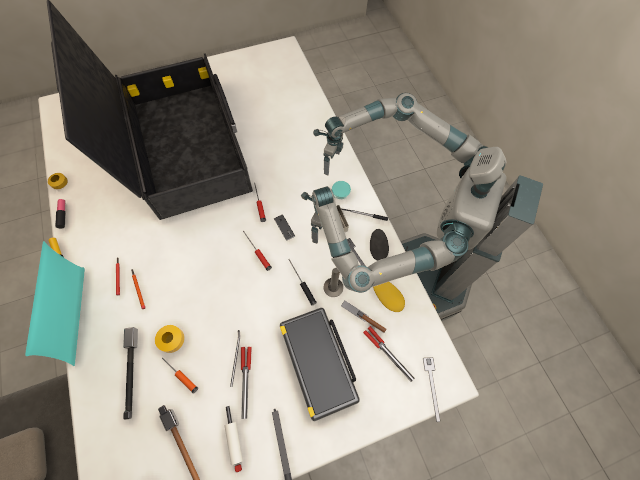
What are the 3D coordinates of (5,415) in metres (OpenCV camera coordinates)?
(-1.711, 0.955, 2.092)

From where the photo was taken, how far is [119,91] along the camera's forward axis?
2.119m

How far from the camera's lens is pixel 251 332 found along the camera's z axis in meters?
1.811

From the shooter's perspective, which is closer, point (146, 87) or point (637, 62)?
point (637, 62)

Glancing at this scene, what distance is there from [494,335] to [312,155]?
1671 millimetres

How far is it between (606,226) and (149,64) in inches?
149.16

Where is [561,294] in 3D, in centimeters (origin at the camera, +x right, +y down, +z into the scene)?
(167.9, 37.9, 267.3)

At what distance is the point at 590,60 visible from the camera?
2105 mm

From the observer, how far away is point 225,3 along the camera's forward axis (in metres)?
3.252

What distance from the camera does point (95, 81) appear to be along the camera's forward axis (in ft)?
6.130

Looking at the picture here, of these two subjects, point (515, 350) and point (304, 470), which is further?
point (515, 350)

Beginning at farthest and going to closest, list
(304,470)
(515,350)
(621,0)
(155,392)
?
(515,350) → (621,0) → (155,392) → (304,470)

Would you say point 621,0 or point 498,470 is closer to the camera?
point 621,0

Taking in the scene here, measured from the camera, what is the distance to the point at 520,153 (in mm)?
2822

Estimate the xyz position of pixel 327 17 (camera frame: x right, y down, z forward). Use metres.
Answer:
(0.073, -2.154, 3.722)

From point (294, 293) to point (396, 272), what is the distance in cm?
60.9

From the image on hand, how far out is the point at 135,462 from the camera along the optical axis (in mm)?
1580

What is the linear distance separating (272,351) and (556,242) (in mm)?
2220

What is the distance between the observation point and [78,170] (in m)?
2.172

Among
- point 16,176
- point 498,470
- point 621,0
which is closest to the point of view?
point 621,0

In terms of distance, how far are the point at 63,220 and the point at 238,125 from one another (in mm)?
1081

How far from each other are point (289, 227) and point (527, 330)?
1.764 m

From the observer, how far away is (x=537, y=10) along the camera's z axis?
231.4 cm
